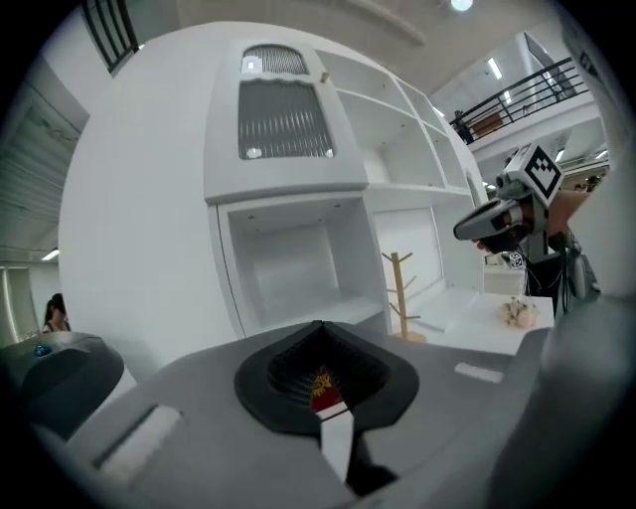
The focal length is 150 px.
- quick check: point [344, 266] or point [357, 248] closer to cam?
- point [357, 248]
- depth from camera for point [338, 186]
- about 25.9 centimeters
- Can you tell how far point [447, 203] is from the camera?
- about 65.2 centimeters
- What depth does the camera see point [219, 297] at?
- about 39.4 centimeters
